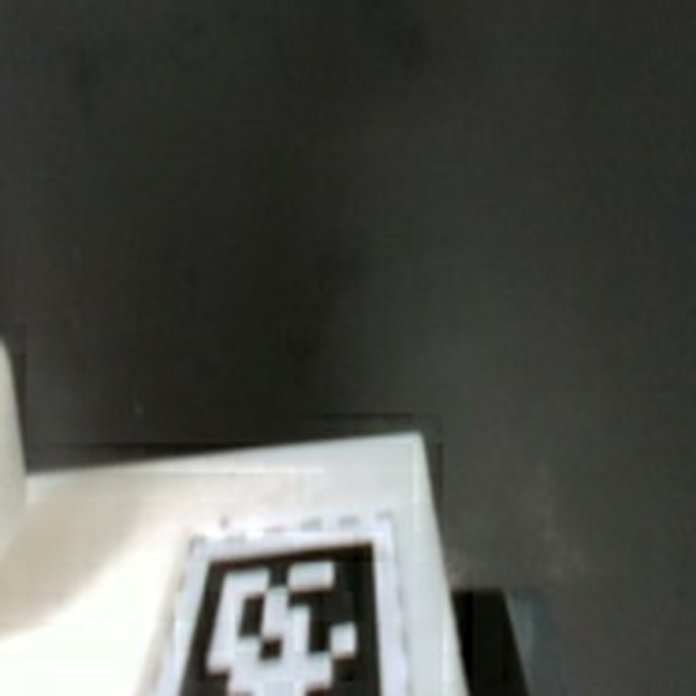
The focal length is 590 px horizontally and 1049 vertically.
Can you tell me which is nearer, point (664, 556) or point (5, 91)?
point (5, 91)

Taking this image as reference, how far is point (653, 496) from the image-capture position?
5.71 inches

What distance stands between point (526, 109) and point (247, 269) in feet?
0.210

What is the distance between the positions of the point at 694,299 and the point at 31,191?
0.485 feet

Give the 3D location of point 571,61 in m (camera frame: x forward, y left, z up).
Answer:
(0.123, -0.047, 0.034)

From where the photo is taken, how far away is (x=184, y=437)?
0.458 ft

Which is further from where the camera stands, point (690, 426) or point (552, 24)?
point (690, 426)

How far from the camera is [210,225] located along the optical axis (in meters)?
0.129

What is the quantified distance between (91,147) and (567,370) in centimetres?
11.0

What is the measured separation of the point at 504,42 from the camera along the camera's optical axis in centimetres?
12.2

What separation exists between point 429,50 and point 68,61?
0.074 meters

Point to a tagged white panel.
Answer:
(106,560)

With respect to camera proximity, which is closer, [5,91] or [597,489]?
[5,91]

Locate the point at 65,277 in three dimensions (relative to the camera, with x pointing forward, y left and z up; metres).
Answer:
(0.131, 0.062, 0.009)

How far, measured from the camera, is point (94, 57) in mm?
121

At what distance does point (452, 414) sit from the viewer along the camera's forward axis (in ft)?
0.458

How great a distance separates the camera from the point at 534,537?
147 millimetres

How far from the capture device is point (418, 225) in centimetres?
13.0
